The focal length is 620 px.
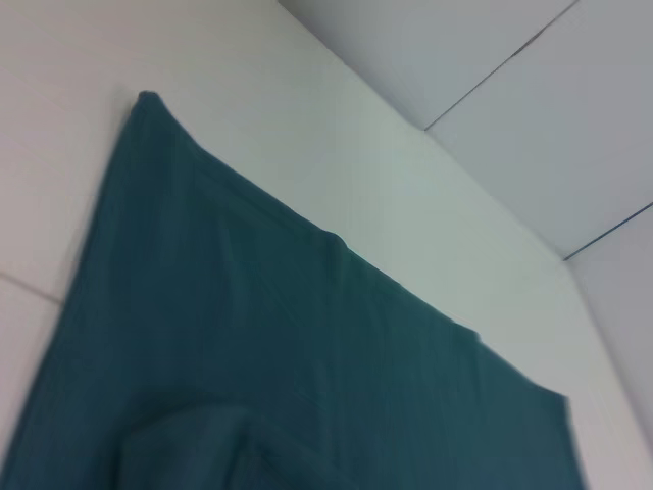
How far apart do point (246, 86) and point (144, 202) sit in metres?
0.228

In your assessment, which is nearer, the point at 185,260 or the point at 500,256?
the point at 185,260

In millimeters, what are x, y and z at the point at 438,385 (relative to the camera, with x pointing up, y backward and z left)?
(-105, -480, -91)

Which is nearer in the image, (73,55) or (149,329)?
(149,329)

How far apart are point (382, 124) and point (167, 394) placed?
536 millimetres

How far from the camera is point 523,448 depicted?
0.527m

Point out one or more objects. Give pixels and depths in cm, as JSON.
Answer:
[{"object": "table", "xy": [444, 219], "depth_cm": 71.8}]

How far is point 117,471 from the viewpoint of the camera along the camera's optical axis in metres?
0.247

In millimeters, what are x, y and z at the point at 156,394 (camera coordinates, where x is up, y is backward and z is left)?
(-66, -285, 74)

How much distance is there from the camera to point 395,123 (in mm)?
797

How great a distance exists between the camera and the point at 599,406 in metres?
0.747

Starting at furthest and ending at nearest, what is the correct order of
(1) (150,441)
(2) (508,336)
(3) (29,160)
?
(2) (508,336)
(3) (29,160)
(1) (150,441)

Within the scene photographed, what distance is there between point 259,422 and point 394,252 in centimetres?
27.8

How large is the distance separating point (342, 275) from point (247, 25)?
30.6 centimetres

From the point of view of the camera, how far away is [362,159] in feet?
2.106

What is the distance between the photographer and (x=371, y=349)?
17.31 inches

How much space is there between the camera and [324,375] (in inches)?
15.10

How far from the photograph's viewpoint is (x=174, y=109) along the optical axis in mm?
442
